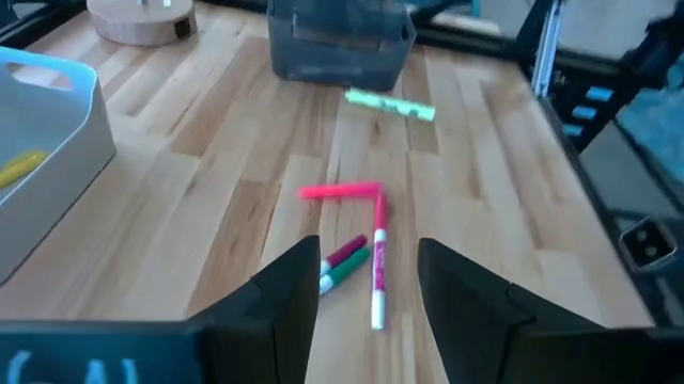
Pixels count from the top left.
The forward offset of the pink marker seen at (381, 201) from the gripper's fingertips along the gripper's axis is 23.3 cm.
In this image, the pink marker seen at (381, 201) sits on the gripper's right.
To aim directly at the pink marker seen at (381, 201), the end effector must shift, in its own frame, down.
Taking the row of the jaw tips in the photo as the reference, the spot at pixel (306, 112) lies above it.
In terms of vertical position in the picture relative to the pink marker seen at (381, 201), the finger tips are further down.
